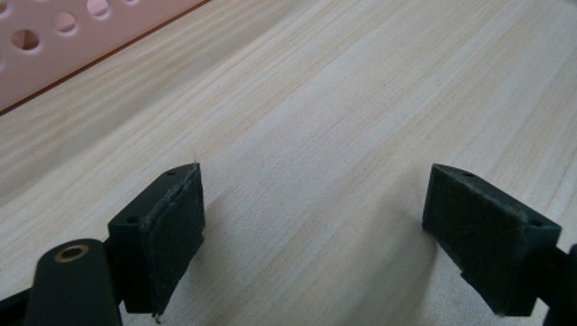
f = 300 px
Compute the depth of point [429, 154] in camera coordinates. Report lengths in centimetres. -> Approximately 11.9 cm
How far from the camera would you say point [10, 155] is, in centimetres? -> Approximately 11.7 cm
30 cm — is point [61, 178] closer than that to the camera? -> Yes
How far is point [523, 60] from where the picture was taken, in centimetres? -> Approximately 14.4 cm
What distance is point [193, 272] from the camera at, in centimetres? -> Approximately 9.7 cm
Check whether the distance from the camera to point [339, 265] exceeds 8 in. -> No
